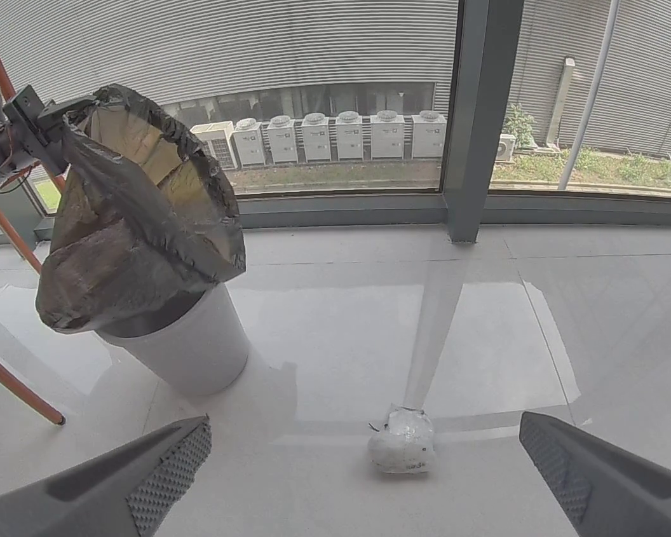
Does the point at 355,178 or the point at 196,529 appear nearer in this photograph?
the point at 196,529

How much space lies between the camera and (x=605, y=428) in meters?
0.322

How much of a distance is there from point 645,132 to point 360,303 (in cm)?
81.7

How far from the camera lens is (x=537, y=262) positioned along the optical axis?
537 millimetres

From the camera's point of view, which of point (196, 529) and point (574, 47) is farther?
point (574, 47)

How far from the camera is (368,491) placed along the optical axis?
1.065 ft

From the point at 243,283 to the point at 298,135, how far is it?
0.293m

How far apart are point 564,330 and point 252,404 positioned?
1.525ft

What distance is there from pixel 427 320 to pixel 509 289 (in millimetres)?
157

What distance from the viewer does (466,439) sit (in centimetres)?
35.1

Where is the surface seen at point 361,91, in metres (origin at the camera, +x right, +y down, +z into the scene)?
(0.040, -0.301, 0.521)

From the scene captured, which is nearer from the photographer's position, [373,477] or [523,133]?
[373,477]

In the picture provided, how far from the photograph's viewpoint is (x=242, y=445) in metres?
0.371

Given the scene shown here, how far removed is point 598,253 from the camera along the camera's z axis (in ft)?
1.754

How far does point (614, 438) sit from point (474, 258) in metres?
0.360

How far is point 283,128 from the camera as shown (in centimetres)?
59.5

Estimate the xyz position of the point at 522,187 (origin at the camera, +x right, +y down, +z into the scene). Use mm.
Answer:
(399, -174, 629)

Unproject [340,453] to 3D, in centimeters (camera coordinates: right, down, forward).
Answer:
(0.4, 21.6, 35.8)

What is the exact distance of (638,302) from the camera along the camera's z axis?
44.5cm

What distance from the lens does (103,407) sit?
406mm

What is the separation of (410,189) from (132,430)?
625 mm
